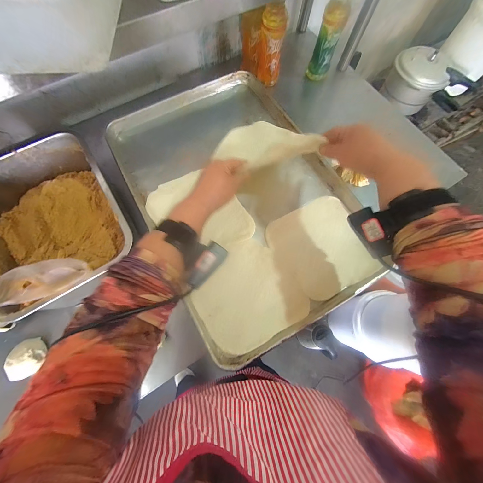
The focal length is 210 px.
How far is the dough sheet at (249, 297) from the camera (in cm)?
39.9
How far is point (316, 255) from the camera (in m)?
0.426
